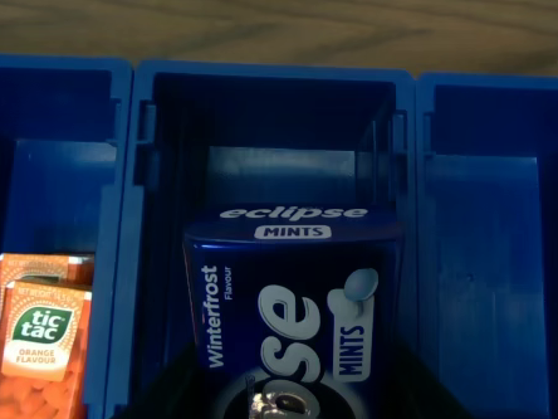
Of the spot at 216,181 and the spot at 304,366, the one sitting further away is the spot at 216,181.
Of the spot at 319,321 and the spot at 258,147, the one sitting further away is the spot at 258,147.
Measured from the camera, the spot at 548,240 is 20 centimeters away.
